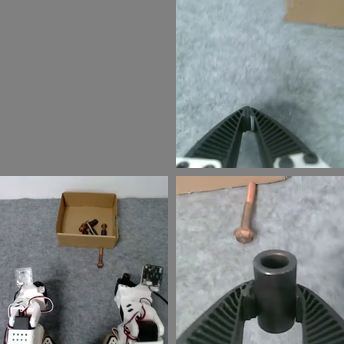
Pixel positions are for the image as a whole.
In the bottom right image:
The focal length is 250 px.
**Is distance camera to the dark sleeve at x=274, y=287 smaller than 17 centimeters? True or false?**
true

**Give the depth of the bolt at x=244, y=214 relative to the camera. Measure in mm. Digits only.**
264

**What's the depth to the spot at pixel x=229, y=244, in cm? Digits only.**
26.8

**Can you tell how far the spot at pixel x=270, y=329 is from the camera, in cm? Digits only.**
12.9

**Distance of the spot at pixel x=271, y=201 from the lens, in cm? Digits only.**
27.5

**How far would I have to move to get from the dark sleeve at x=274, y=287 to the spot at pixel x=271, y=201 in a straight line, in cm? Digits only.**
18.0

